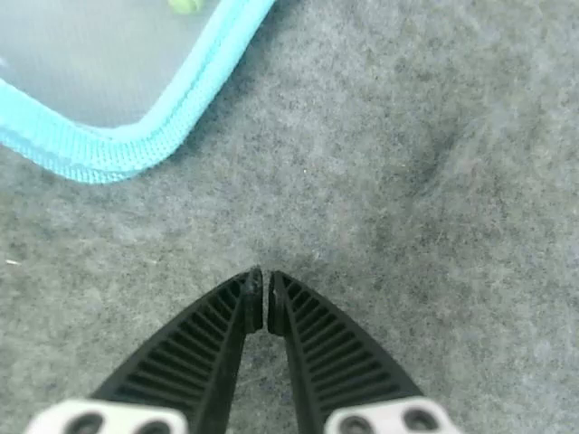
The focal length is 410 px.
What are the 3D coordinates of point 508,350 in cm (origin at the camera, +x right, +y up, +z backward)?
(7.8, -4.9, -15.1)

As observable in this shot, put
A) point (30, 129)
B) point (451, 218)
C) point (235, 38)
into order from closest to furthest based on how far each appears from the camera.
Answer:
point (30, 129) < point (235, 38) < point (451, 218)

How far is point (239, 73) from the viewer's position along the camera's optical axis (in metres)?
0.138

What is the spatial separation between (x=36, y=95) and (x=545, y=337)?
0.194 m

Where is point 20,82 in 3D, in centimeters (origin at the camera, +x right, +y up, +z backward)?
(-8.4, 4.1, -12.3)

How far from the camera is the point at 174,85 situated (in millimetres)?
123

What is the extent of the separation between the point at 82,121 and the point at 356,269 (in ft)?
0.328

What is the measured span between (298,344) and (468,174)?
97mm

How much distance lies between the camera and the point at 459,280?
0.487ft

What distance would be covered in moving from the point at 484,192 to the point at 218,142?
9.9 centimetres

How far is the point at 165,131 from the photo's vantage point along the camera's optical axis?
0.387 ft

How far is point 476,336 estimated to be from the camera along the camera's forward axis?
0.489 feet

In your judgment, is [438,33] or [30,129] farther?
[438,33]

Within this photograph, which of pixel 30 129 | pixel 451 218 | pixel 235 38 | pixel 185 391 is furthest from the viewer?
pixel 451 218

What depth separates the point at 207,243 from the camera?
13.2cm

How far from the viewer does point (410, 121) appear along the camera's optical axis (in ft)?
0.487

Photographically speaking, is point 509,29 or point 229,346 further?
point 509,29

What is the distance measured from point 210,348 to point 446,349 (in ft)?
0.303

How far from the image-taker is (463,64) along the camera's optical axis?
0.507 ft

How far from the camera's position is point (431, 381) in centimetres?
14.4

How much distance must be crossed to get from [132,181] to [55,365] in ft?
0.194

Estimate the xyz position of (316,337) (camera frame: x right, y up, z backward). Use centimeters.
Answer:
(0.4, -2.8, -9.5)

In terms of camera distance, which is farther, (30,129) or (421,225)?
(421,225)
